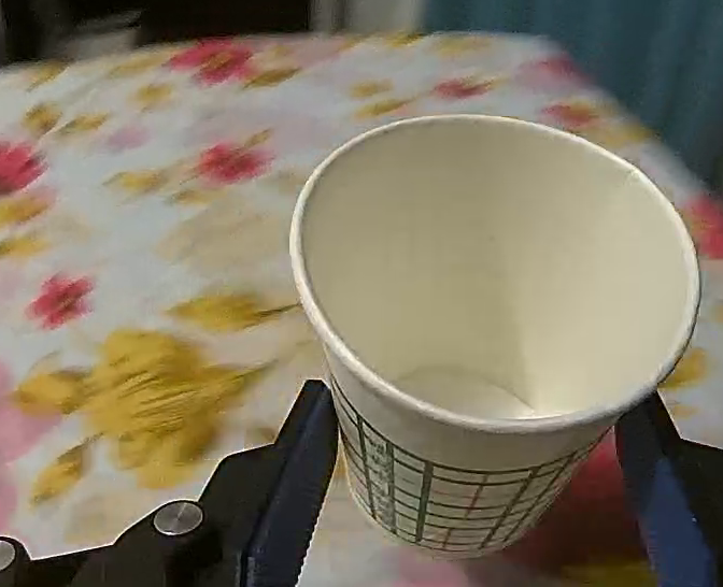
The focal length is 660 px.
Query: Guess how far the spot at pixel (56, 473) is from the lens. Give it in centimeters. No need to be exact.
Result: Estimated at 20 centimeters.
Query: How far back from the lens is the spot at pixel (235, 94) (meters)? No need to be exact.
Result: 0.41 meters, roughly.
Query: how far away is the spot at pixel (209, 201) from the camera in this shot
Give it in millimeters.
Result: It's roughly 320 millimeters from the lens.
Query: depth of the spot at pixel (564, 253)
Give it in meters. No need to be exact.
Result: Roughly 0.13 meters from the viewpoint.
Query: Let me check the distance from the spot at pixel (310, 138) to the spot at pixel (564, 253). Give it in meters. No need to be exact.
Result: Roughly 0.26 meters.
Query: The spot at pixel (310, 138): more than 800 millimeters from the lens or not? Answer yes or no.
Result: No
